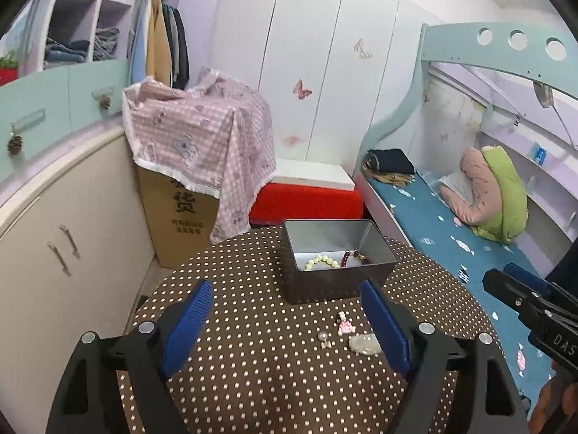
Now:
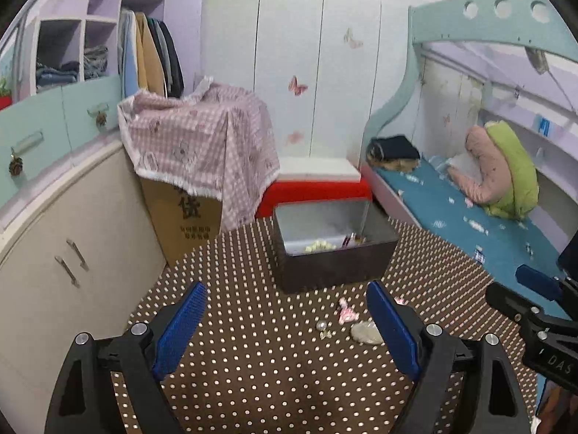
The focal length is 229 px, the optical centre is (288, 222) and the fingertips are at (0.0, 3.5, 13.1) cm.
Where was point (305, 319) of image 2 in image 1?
[307, 329]
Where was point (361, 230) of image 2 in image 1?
[360, 247]
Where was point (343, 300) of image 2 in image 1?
[342, 313]
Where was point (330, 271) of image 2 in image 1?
[333, 286]
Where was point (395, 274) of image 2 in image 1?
[389, 291]
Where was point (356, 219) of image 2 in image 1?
[357, 237]
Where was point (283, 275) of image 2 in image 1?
[288, 288]
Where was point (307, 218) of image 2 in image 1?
[313, 234]
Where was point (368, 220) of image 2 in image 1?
[367, 239]
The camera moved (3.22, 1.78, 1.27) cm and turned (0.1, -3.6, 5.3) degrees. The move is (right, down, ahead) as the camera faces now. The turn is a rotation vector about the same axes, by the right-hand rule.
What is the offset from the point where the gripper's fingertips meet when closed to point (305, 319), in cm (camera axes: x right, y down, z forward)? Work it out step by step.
Match in image 1: (307, 329)
Lens distortion: too large to triangulate
Depth by eye ≈ 24.2 cm
Right of the camera ≈ 1.9 cm
Down from the camera ≈ 11.0 cm
Offset = (right, down, depth) - fingertips = (1.9, 11.0, 24.2) - (0.0, 3.5, 13.1) = (1.9, 7.5, 11.1) cm
Would closing now pinch that exact spot? no
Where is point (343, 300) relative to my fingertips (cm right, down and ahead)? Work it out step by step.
Match in image 1: (342, 313)
Lens distortion: too large to triangulate
Depth by eye ≈ 25.0 cm
Right of the camera ≈ 6.4 cm
Down from the camera ≈ 9.1 cm
Offset = (right, down, depth) - fingertips = (6.4, 9.1, 25.0) - (0.0, 3.5, 13.1) = (6.4, 5.6, 11.9) cm
Would closing now pinch that exact spot? no
